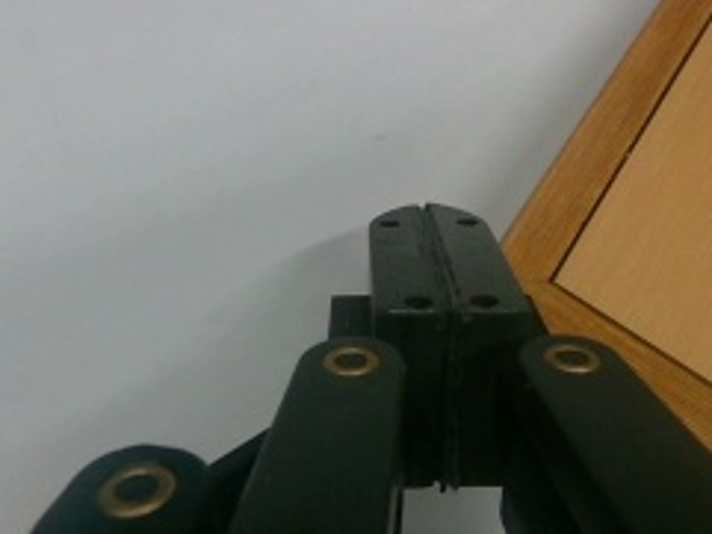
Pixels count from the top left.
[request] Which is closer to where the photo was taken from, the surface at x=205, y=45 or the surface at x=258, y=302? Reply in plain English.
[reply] I'd say the surface at x=258, y=302.
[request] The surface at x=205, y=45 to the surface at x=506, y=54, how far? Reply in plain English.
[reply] roughly 6.2 cm
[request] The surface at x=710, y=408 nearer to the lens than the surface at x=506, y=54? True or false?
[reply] true
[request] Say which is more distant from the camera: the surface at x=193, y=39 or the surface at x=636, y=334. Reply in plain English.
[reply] Probably the surface at x=193, y=39.
